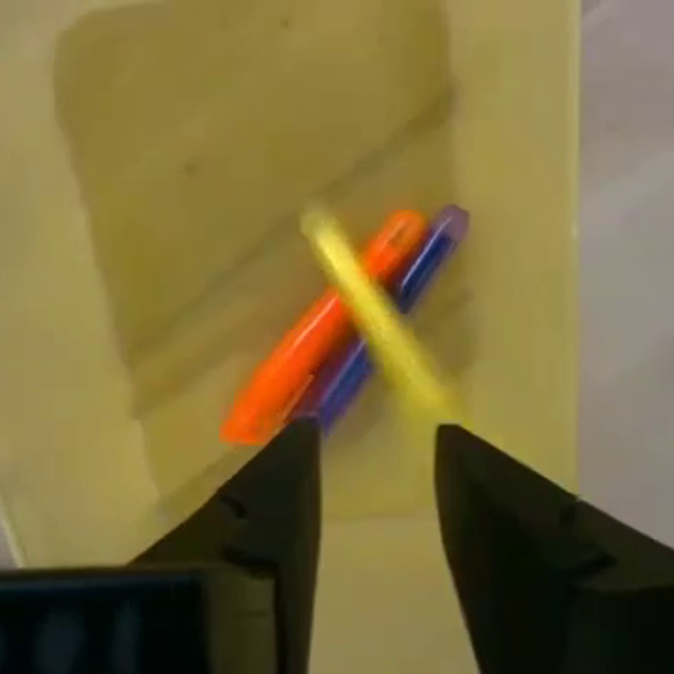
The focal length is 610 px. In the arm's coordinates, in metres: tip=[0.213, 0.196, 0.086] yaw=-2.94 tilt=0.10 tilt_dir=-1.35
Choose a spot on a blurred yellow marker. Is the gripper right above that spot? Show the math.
Blurred yellow marker: pixel (379, 321)
Going straight down, the gripper lands at: (365, 348)
Gap right in the picture ≈ 0.003 m
Gap up in the picture ≈ 0.010 m
Picture right, in the arm's axes = (cos(yaw), sin(yaw)) = (cos(-2.94), sin(-2.94)) = (-0.980, -0.200)
Picture up, in the arm's axes = (-sin(yaw), cos(yaw)) = (0.200, -0.980)
Move = gap right × picture right + gap up × picture up = 0.003 × (-0.980, -0.200) + 0.010 × (0.200, -0.980) = (-0.001, -0.010) m
New position = tip + move = (0.213, 0.196) + (-0.001, -0.010) = (0.212, 0.186) m
Length of the move = √((-0.001)² + (-0.010)²) = 0.010 m
Lined up (within 0.02 m)? 0.010 < 0.02, so yes
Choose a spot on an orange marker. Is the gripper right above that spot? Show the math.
Orange marker: pixel (322, 336)
Going straight down, the gripper lands at: (365, 348)
Gap right in the picture ≈ -0.013 m
Gap up in the picture ≈ 0.003 m
Picture right, in the arm's axes = (cos(yaw), sin(yaw)) = (cos(-2.94), sin(-2.94)) = (-0.980, -0.200)
Picture up, in the arm's axes = (-sin(yaw), cos(yaw)) = (0.200, -0.980)
Move = gap right × picture right + gap up × picture up = -0.013 × (-0.980, -0.200) + 0.003 × (0.200, -0.980) = (0.013, 0.000) m
New position = tip + move = (0.213, 0.196) + (0.013, 0.000) = (0.226, 0.196) m
Length of the move = √(0.013² + 0.000²) = 0.013 m
Lined up (within 0.02 m)? 0.013 < 0.02, so yes
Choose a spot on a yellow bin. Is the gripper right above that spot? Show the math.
Yellow bin: pixel (193, 223)
Going straight down, the gripper lands at: (365, 348)
Gap right in the picture ≈ -0.050 m
Gap up in the picture ≈ 0.036 m
Picture right, in the arm's axes = (cos(yaw), sin(yaw)) = (cos(-2.94), sin(-2.94)) = (-0.980, -0.200)
Picture up, in the arm's axes = (-sin(yaw), cos(yaw)) = (0.200, -0.980)
Move = gap right × picture right + gap up × picture up = -0.050 × (-0.980, -0.200) + 0.036 × (0.200, -0.980) = (0.056, -0.025) m
New position = tip + move = (0.213, 0.196) + (0.056, -0.025) = (0.269, 0.171) m
Length of the move = √(0.056² + (-0.025)²) = 0.061 m
Lined up (within 0.02 m)? 0.061 ≥ 0.02, so no
